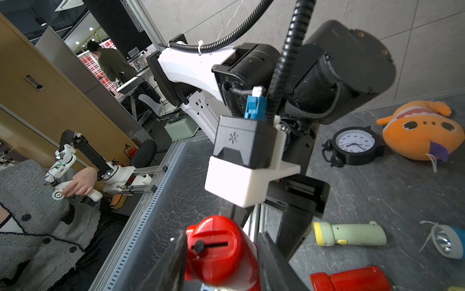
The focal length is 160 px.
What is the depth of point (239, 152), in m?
0.093
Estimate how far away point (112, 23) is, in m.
0.635
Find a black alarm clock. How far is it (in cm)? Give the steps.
Pixel: (356, 144)
Edges: (351, 126), (355, 165)
Size in the image = √((355 - 351)² + (165 - 126)²) = 39 px
Physical size ≈ 10.8 cm
Distance = focal length · physical size / size in the image = 160 · 10.8 / 39 = 44.3 cm
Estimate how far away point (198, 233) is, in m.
0.092
